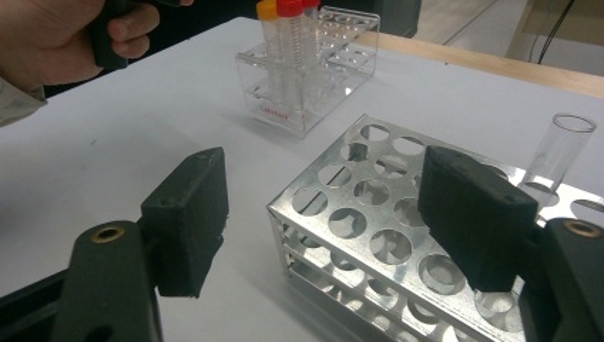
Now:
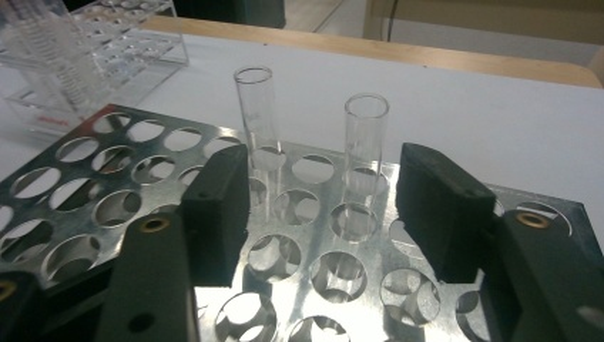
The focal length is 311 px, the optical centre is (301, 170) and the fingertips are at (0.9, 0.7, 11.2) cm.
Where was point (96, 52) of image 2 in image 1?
[323, 62]
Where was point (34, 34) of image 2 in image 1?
[296, 46]
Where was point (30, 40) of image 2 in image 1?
[292, 50]
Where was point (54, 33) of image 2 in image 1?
[305, 45]
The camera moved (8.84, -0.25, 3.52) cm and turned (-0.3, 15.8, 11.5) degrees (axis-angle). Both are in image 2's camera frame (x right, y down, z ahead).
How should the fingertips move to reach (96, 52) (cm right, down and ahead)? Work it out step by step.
Match in image 1: (323, 62)
Lens distortion: small
With the camera's turn undone = (323, 62) rotated by (0.3, -15.8, -11.5) degrees = (214, 64)
Shift in x = 214 − 96 = 118 px
Pixels from centre = 214 − 301 = -87 px
Depth = (focal length × move right − pixels from centre × move ahead) ÷ shift = (311 × 8.84 − (-87) × 3.52) ÷ 118 = (2749.24 − (-306.24)) ÷ 118 = 3055.48 ÷ 118 = 25.9 cm
Right of the camera ≈ -17.3 cm
Down from the camera ≈ -10.0 cm
Offset = (right, down, depth) − fingertips = (-17.3, -10.0, 25.9) − (0.9, 0.7, 11.2) = (-18.2, -10.7, 14.7) cm
Would the fingertips close on that exact spot? no
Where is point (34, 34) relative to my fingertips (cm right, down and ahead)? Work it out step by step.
Match in image 1: (296, 46)
Lens distortion: small
With the camera's turn undone = (296, 46) rotated by (0.3, -15.8, -11.5) degrees = (181, 50)
Shift in x = 181 − 34 = 147 px
Pixels from centre = 181 − 301 = -120 px
Depth = (focal length × move right − pixels from centre × move ahead) ÷ shift = (311 × 8.84 − (-120) × 3.52) ÷ 147 = (2749.24 − (-422.4)) ÷ 147 = 3171.64 ÷ 147 = 21.6 cm
Right of the camera ≈ -18.7 cm
Down from the camera ≈ -9.5 cm
Offset = (right, down, depth) − fingertips = (-18.7, -9.5, 21.6) − (0.9, 0.7, 11.2) = (-19.6, -10.2, 10.4) cm
Would the fingertips close on that exact spot? no
